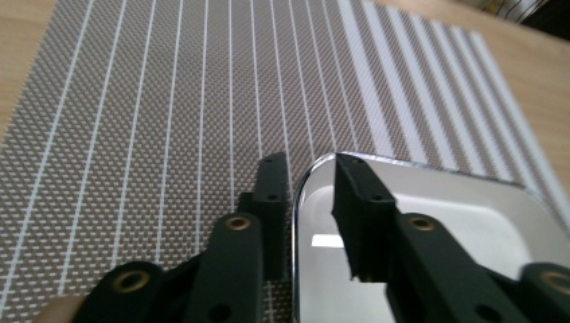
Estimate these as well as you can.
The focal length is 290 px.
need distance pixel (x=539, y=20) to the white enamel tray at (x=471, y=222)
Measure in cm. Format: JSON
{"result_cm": 148.1}

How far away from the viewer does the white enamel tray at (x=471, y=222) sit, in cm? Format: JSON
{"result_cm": 15.1}

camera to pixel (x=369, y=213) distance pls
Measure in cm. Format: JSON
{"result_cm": 7.3}

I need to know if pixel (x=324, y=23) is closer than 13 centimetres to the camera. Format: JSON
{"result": false}

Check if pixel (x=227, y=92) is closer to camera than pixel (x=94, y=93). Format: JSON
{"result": false}

